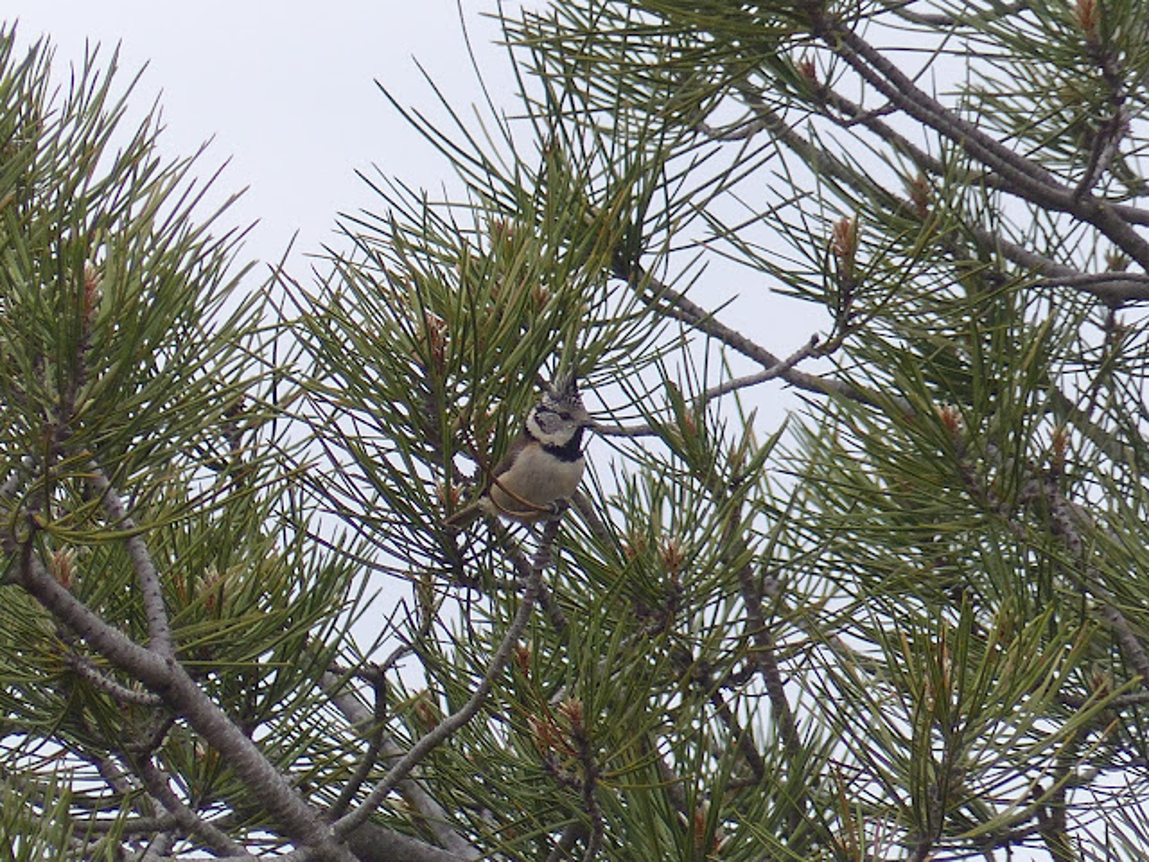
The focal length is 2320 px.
What's the z-distance of pixel [1112, 54] from the camera (centimeters)?
Answer:
~135.1cm
Pixel [74, 401] — depth (centimeters)?
Answer:
~99.3cm
Please report the distance between the lens and the bird. Use centimeters.
Answer:
~115.2cm
Depth to pixel [719, 548], please. Use centimeters.
Answer:
~121.5cm
